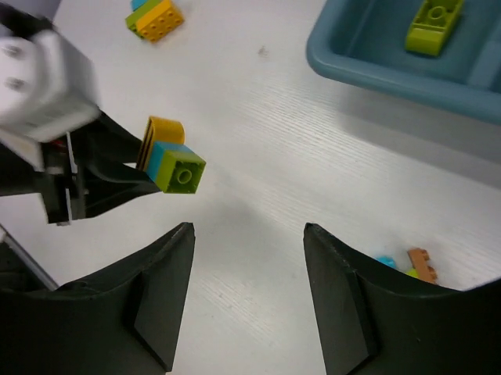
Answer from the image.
If the picture were mirrored top-to-bottom, would the green brick at pixel column 182, row 168 then sit nearer the bottom edge than the yellow brick at pixel column 164, row 17?
no
Suppose the planner flips the frame vertically. Which side, right or left, holds the yellow brick at pixel column 164, row 17?
left
